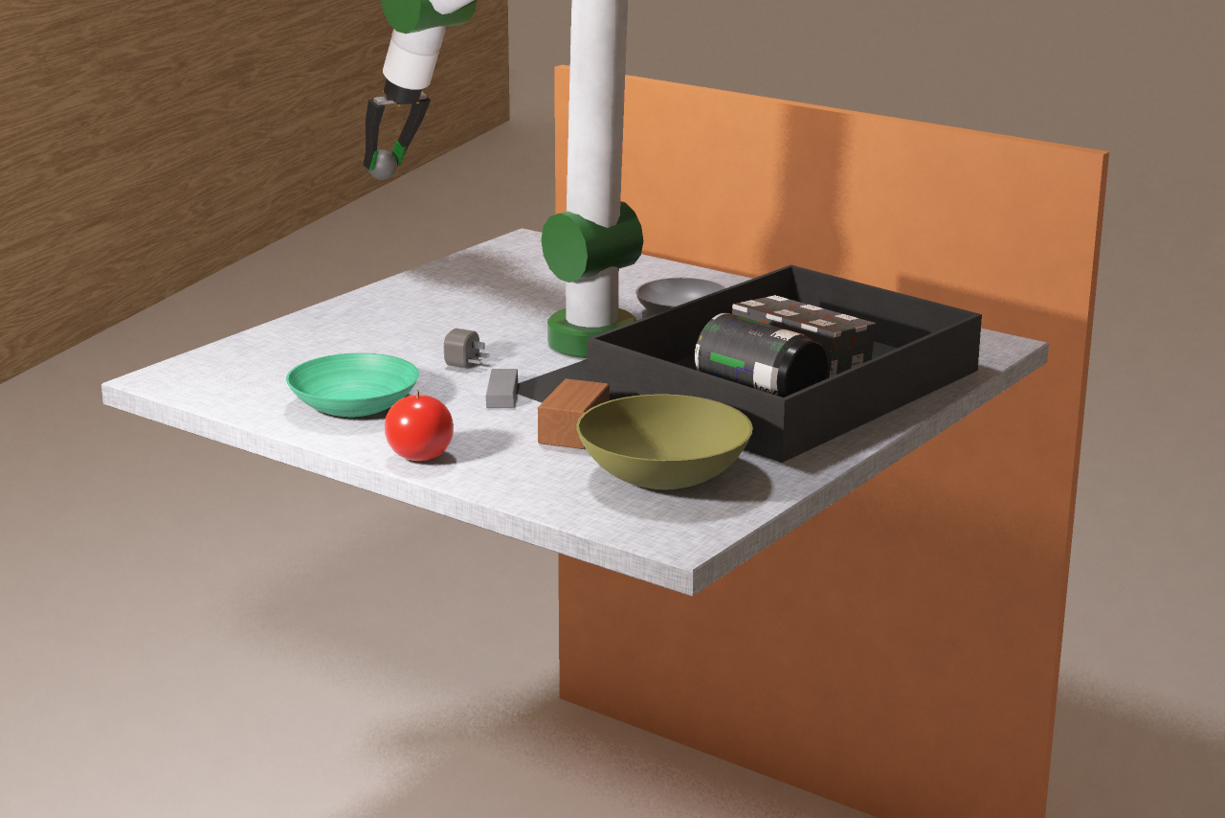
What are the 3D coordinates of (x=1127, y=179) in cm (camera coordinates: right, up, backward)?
(173.1, 77.0, -673.4)

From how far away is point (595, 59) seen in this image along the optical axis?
7.995 feet

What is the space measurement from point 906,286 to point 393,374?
2.633 feet

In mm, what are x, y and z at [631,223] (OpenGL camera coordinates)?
(24, 236, -2552)

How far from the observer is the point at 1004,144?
2690 mm

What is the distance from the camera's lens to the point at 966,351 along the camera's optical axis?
249.4 centimetres

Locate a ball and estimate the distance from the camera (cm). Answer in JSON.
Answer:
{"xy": [384, 166], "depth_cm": 284.9}

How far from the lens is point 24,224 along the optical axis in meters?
4.927

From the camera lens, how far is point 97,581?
392.9 cm

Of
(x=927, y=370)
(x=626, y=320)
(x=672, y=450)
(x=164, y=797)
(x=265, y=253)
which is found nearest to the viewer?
(x=672, y=450)

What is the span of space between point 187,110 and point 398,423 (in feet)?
11.556

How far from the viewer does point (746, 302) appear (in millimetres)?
2556

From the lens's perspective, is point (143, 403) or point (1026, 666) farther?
point (1026, 666)

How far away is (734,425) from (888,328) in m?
0.436

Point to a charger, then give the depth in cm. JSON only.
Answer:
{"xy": [463, 348], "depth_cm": 250.9}

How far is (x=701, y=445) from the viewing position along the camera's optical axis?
2.263 metres

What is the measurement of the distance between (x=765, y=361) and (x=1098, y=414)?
2594 millimetres

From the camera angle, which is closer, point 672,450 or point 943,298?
point 672,450

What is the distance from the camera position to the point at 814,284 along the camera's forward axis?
266.1cm
